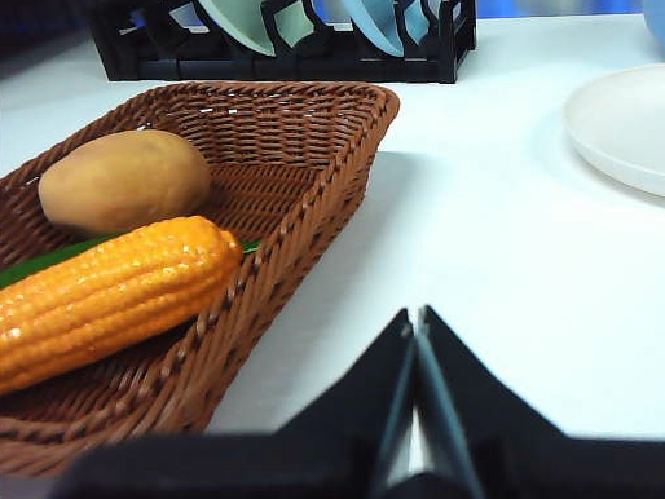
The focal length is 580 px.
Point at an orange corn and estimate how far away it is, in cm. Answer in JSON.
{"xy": [152, 277], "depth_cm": 24.5}
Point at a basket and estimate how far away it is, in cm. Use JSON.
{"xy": [290, 148], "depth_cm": 40.4}
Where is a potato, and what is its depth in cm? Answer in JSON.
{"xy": [135, 179], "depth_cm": 30.4}
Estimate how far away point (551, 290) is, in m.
0.296
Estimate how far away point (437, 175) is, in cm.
40.9
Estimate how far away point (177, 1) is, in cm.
64.2
